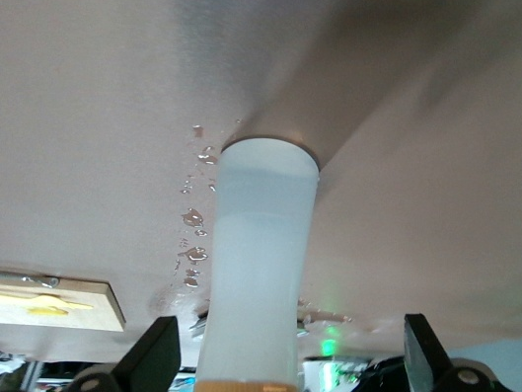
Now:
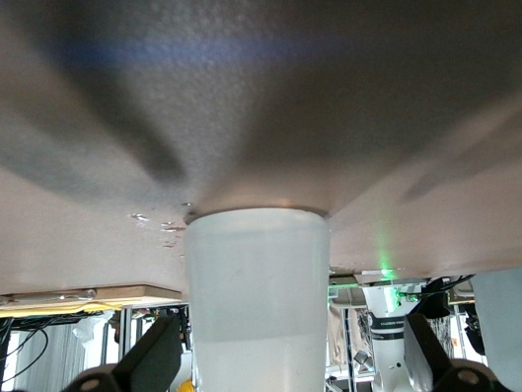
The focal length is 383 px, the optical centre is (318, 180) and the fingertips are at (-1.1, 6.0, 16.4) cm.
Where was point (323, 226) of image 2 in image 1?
[315, 180]
